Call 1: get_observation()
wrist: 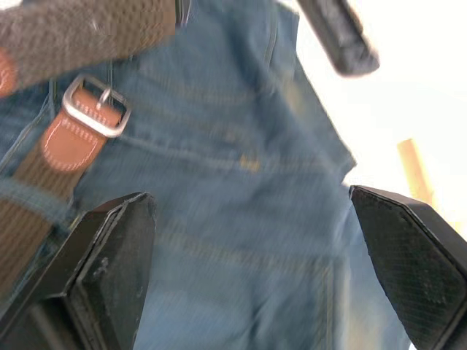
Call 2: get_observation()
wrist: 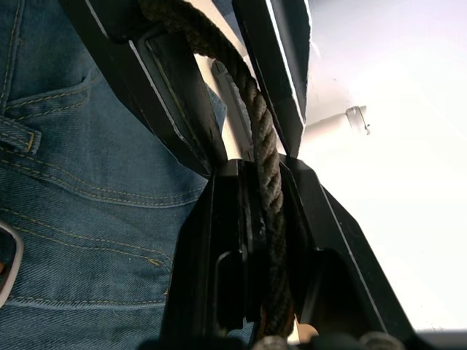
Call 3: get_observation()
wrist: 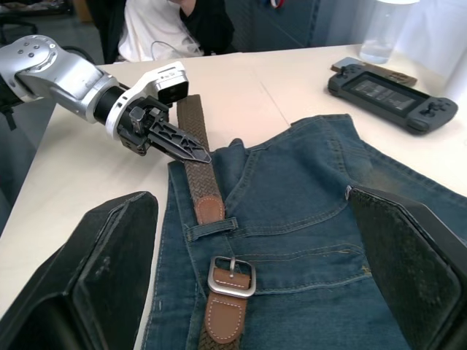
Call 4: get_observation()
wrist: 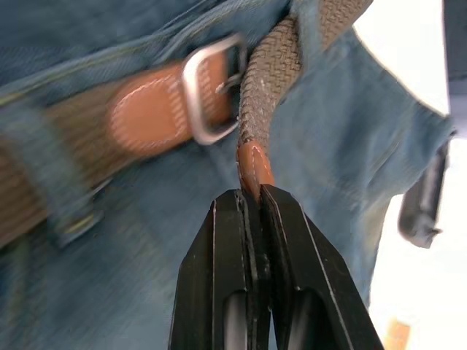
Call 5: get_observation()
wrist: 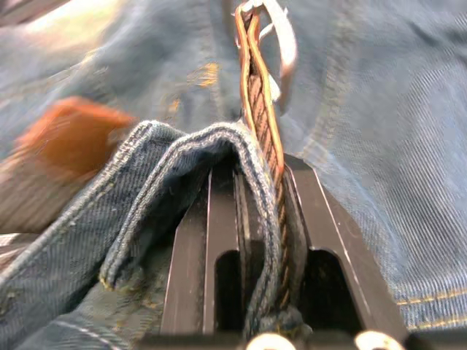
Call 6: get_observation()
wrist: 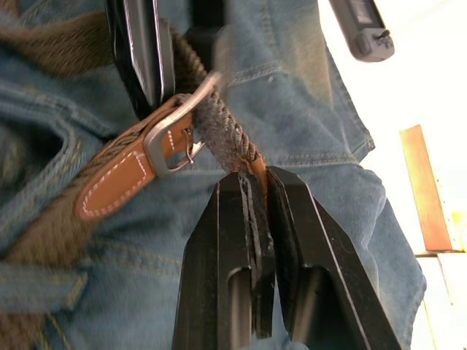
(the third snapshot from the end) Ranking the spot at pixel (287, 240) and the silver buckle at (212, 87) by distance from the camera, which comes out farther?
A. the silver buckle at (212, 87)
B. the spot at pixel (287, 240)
A.
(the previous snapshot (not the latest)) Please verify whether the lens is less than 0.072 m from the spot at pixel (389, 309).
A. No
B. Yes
B.
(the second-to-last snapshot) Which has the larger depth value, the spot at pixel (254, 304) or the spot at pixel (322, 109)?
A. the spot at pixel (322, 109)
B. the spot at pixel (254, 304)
A.
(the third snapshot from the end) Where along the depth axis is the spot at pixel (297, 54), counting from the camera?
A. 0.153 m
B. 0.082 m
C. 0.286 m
A.
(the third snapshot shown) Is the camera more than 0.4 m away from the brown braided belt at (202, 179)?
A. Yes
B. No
B.
